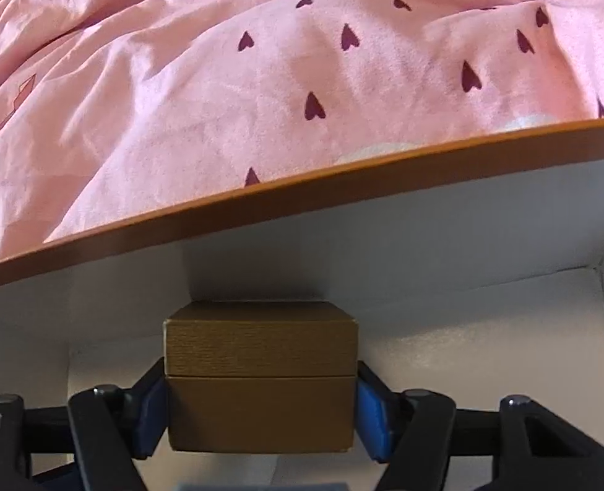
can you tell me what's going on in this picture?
a black gripper with blue pads is holding a small brown box inside a white-lined open container, with pink heart-patterned fabric behind it.
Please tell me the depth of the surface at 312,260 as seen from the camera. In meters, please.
approximately 0.147 m
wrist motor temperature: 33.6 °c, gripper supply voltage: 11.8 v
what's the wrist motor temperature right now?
33.6 °c
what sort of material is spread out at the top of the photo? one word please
fabric
